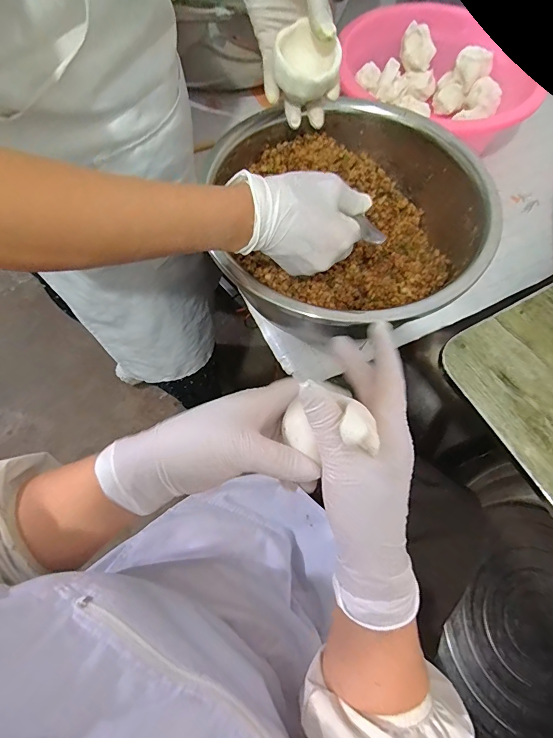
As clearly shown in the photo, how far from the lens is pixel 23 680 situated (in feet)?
0.577

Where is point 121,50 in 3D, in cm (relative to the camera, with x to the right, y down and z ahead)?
(-13.3, -27.4, 34.2)

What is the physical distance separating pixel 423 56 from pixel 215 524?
28.41 inches

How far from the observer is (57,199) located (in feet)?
0.761

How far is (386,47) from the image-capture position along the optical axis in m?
0.585

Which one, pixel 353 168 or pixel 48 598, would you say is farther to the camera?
pixel 353 168

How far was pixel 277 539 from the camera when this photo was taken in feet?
1.566

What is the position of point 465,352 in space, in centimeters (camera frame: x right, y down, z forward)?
(23.4, -2.0, 49.1)

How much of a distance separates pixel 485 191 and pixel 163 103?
13.29 inches

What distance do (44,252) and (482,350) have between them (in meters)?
0.471

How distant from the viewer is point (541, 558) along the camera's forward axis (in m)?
0.985

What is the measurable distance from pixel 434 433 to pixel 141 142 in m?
1.043

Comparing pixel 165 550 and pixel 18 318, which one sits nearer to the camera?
pixel 165 550

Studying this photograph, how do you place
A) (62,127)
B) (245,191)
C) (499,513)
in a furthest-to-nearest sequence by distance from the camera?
1. (499,513)
2. (62,127)
3. (245,191)

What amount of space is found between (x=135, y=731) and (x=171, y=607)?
0.095 meters

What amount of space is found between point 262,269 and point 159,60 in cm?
22.6

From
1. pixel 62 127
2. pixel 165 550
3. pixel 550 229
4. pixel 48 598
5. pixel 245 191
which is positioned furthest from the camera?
pixel 550 229

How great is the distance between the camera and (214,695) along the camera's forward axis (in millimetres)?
209

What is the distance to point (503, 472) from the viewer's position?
0.906 m

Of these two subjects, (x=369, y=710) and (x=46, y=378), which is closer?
(x=369, y=710)

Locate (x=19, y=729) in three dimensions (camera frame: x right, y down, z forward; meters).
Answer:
(-0.103, 0.145, 0.159)

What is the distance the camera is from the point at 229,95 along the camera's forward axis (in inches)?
25.01

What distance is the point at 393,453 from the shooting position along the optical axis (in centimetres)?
23.2
